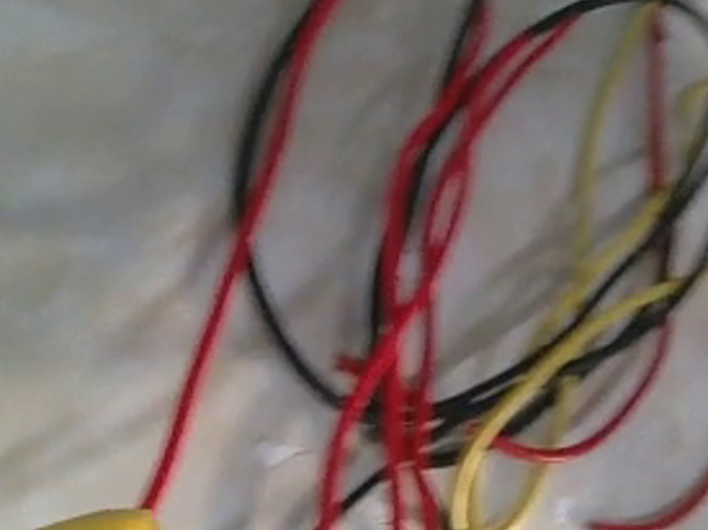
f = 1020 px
1. Could you estimate how far point 552,526 is from the camera, in mm?
~241 mm.
2. distance from camera to point 19,99, in mm?
~178 mm.
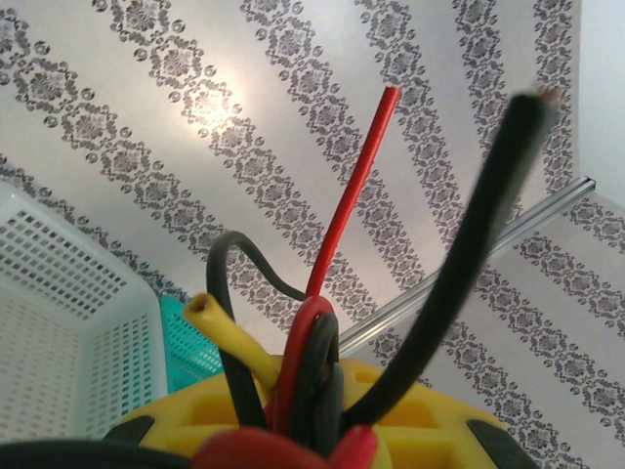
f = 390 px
3. Could you estimate how far point 210,350 is from the camera, in mm?
~700 mm.
4. distance from camera to point 595,60, in mm?
~669 mm.
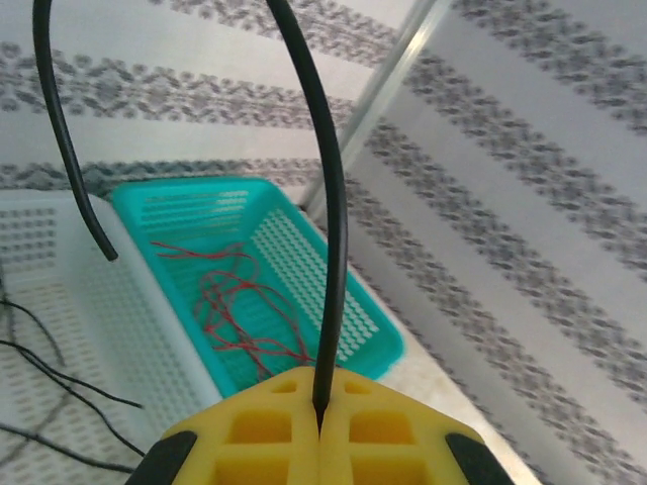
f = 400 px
5. Could you estimate how far point 36,252 is from the camera, in mm?
~436 mm.
6. distance from camera to point 528,66, in mm?
~579 mm.
